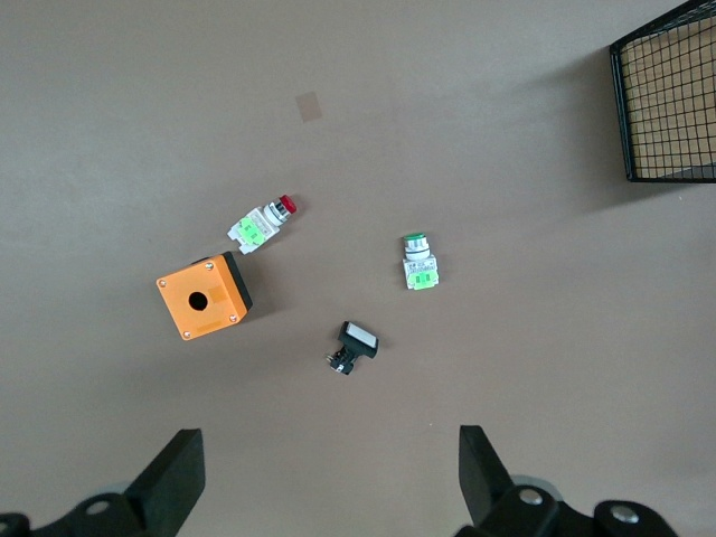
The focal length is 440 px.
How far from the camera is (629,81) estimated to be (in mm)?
485

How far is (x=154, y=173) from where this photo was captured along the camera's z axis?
0.515m

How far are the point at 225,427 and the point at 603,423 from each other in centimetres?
51.4

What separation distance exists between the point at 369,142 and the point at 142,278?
1.077 feet

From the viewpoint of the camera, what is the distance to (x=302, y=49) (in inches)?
19.05

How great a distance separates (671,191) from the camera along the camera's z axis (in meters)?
0.516

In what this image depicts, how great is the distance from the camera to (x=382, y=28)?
0.478 meters

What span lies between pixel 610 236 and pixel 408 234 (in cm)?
24.7

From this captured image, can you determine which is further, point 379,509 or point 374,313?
point 379,509

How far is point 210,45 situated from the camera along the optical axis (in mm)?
483

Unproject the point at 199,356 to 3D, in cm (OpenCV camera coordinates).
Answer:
(-21.2, 10.9, 56.6)

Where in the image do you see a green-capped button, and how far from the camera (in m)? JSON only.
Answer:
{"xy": [418, 264], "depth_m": 0.512}

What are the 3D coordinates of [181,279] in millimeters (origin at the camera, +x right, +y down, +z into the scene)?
(-200, 6, 480)

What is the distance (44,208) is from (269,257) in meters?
0.280

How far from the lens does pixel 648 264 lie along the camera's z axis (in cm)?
53.5

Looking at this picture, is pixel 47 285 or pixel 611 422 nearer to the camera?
pixel 47 285

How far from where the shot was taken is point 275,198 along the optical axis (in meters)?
0.521

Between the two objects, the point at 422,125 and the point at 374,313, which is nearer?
the point at 422,125

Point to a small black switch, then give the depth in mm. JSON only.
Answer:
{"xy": [355, 347], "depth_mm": 526}
